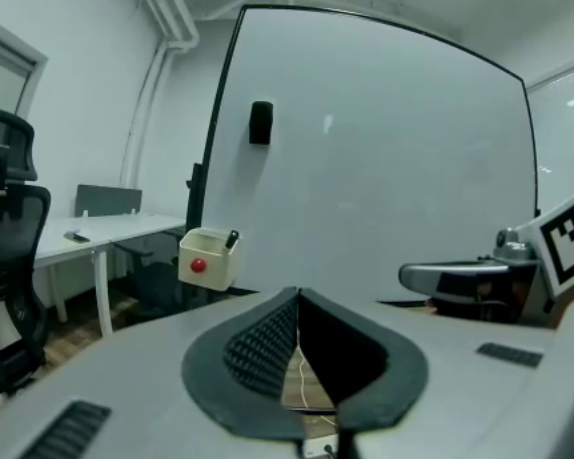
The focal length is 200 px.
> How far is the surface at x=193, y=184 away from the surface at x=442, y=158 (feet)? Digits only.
2.3
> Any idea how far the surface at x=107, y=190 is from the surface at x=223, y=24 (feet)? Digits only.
7.7
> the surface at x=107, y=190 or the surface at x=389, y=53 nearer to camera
surface at x=389, y=53
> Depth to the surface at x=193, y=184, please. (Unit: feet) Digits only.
1.6
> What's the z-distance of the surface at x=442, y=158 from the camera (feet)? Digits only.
1.5
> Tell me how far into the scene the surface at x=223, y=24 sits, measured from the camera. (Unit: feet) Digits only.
5.4
